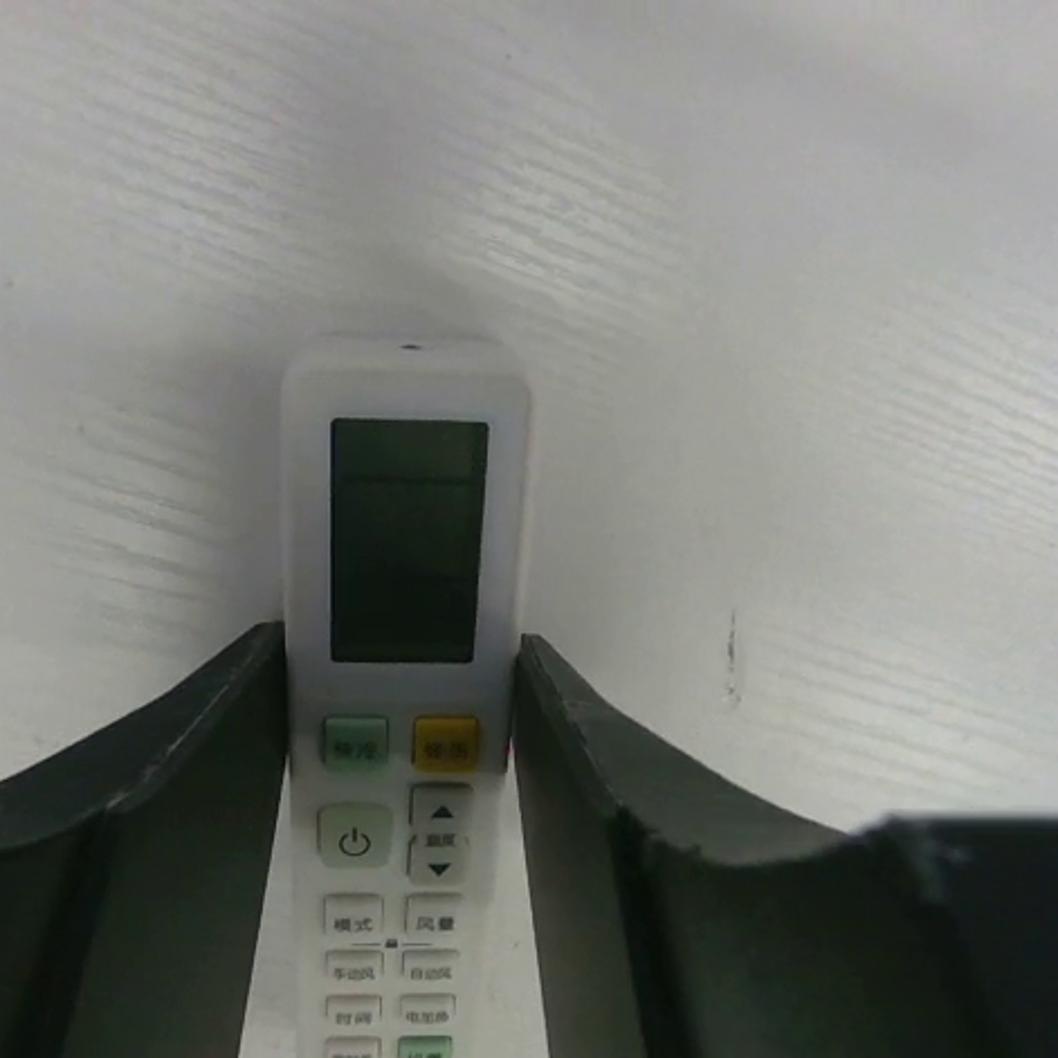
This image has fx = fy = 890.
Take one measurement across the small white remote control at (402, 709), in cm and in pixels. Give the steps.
Actual size ≈ 3.2 cm
Endpoints: (290, 709), (508, 709)
Apparent size = 508 − 290 = 218 px
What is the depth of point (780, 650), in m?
0.16
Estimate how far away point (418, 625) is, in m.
0.12
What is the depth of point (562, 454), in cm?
14.0
